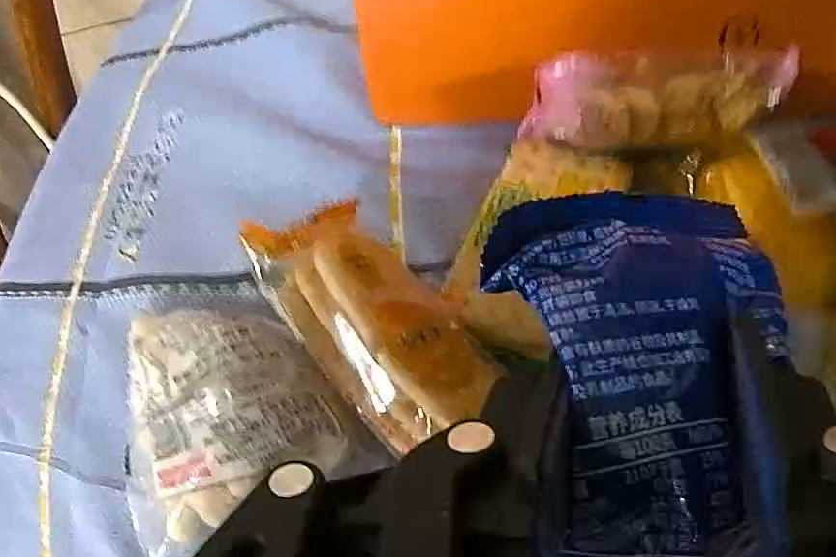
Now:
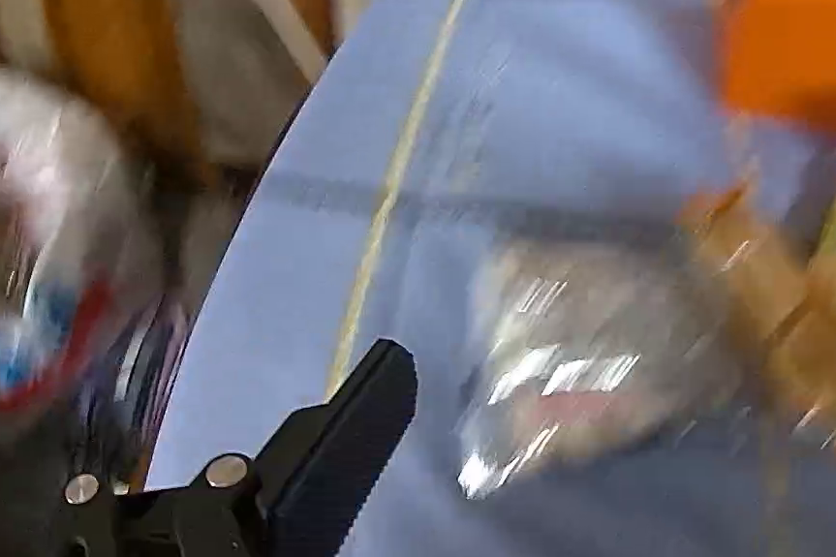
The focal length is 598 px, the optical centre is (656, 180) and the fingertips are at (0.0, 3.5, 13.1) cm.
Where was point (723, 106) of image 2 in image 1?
[376, 121]
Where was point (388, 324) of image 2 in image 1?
[71, 417]
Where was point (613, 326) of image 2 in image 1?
[188, 389]
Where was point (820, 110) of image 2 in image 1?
[477, 97]
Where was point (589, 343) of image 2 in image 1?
[176, 409]
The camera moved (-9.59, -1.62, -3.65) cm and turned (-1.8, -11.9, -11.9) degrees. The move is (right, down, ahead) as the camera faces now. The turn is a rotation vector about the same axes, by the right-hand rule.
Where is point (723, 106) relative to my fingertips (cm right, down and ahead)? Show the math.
In image 1: (376, 121)
Lens distortion: too large to triangulate
Estimated depth ≈ 29.4 cm
Right of the camera = (x - centre x) × depth / focal length = (723 - 656) × 29.4 / 598 = 3.3 cm
Down from the camera = (y - centre y) × depth / focal length = (106 - 180) × 29.4 / 598 = -3.6 cm
From the fingertips = (right, down, depth) - fingertips = (3.3, -3.6, 29.4) - (0.0, 3.5, 13.1) = (3.3, -7.1, 16.3) cm
Between the fingers? no
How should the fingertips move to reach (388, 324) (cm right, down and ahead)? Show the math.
In image 1: (71, 417)
Lens distortion: too large to triangulate
Estimated depth ≈ 20.9 cm
Right of the camera ≈ -10.3 cm
Down from the camera ≈ 5.5 cm
From the fingertips = (right, down, depth) - fingertips = (-10.3, 5.5, 20.9) - (0.0, 3.5, 13.1) = (-10.3, 2.0, 7.8) cm
Between the fingers? no
